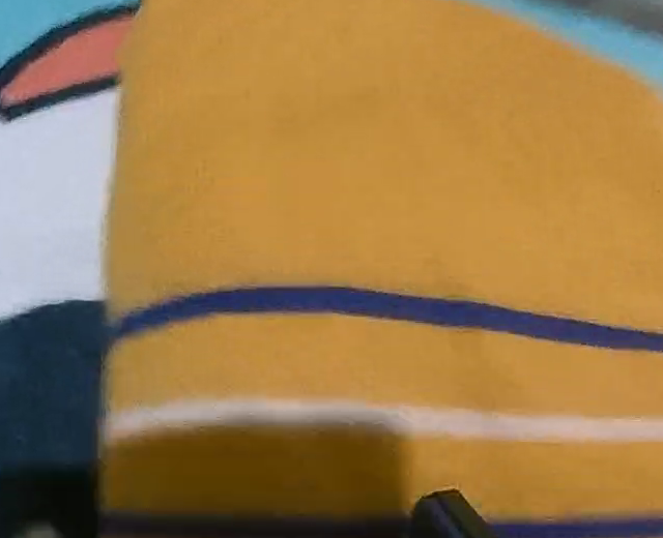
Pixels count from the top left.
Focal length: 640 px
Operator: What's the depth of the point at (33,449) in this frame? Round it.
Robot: 14 centimeters
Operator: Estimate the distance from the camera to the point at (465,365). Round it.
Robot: 12 centimeters
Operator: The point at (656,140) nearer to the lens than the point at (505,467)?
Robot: No
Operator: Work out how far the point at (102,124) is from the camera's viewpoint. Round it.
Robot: 19 centimeters
